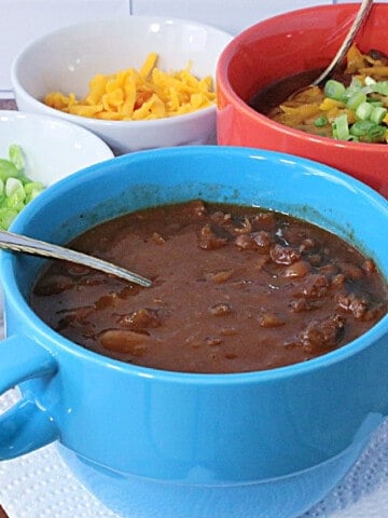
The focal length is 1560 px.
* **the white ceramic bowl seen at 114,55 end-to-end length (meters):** 0.113
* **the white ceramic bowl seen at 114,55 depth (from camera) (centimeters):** 88.7
